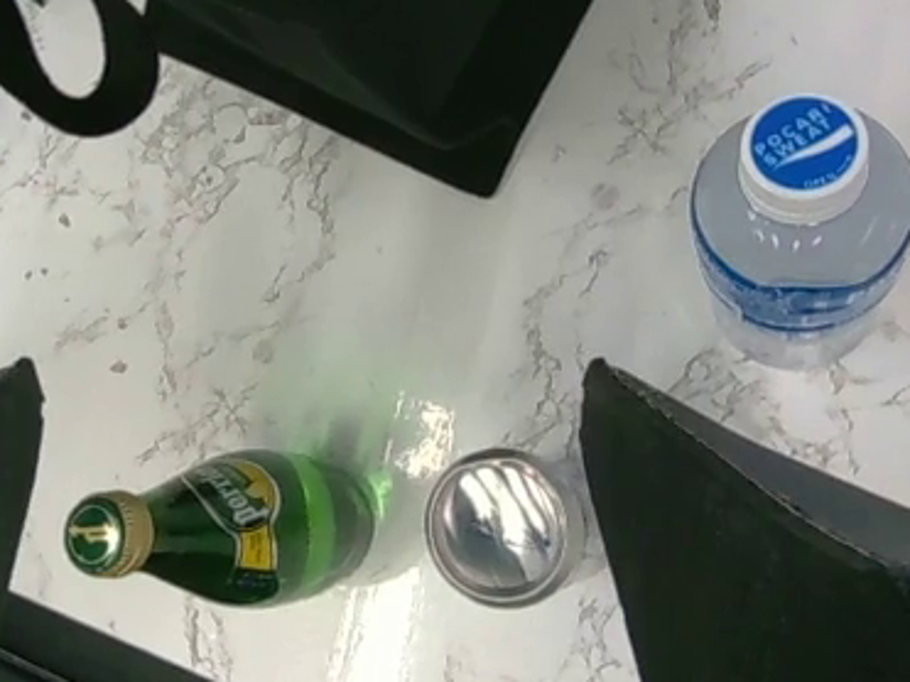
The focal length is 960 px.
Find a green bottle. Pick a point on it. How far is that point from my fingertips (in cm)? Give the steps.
Where the fingertips would meet: at (307, 389), depth ≈ 14.9 cm
Green bottle: at (251, 528), depth ≈ 37.2 cm
Ahead = object depth - fingertip depth = 37.2 - 14.9 = 22.3 cm
Right of the fingertips ≈ -2.4 cm
Down from the fingertips ≈ 8.5 cm
Straight-line distance = √(ahead² + right² + down²) = √(22.3² + (-2.4)² + 8.5²) = 24.0 cm
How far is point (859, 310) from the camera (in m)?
0.29
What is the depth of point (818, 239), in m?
0.26
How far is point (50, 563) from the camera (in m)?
0.54
